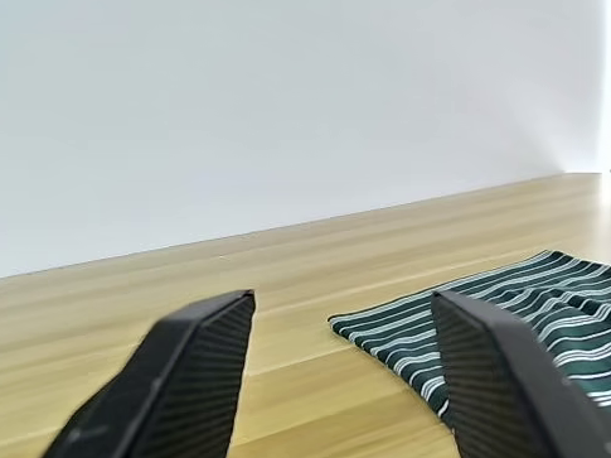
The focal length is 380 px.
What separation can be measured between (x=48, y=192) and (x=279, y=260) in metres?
0.392

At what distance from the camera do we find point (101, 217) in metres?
0.670

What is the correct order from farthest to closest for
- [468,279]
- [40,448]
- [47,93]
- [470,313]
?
[47,93], [468,279], [40,448], [470,313]

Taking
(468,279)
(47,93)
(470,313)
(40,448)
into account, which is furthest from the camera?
(47,93)

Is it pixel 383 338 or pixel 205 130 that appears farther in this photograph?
pixel 205 130

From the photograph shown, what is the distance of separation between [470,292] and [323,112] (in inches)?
18.12

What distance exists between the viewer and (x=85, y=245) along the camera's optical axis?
0.672 metres

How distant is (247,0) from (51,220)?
470 millimetres

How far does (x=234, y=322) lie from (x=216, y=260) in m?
0.520

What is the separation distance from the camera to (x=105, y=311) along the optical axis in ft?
1.514

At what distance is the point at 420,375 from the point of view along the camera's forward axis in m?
0.250

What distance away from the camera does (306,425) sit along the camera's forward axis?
0.764 ft

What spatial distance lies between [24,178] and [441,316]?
28.49 inches

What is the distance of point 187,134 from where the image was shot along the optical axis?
2.196 ft

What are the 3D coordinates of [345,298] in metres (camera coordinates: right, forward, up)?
(0.043, 0.401, -0.074)

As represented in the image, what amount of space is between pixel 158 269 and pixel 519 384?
1.939 ft

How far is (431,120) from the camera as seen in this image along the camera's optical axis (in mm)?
758

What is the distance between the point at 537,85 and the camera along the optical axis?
0.790 meters

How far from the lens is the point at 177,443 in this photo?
6.1 cm

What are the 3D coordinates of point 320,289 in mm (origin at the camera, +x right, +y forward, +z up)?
(18, 434, -70)

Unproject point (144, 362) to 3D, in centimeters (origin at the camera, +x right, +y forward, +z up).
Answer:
(-2.7, 6.4, -2.2)

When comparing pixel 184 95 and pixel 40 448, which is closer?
pixel 40 448
